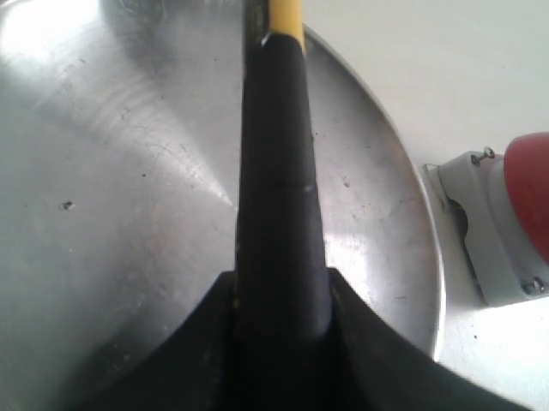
- In the actual world, the spot at pixel (285, 341) is how far from the spot at pixel (108, 306)?
- approximately 7cm
- Could you check if the plate located at (129, 214) is closer to the camera than 30cm? Yes or no?
- yes
- Please identify which of the spot at pixel (342, 213) and the handle located at (280, 196) is nearest the camera.
- the handle located at (280, 196)
- distance camera the spot at pixel (69, 141)
- approximately 14cm
- For the spot at pixel (108, 306) and the spot at pixel (285, 341), whose distance to the camera is larger?
- the spot at pixel (108, 306)
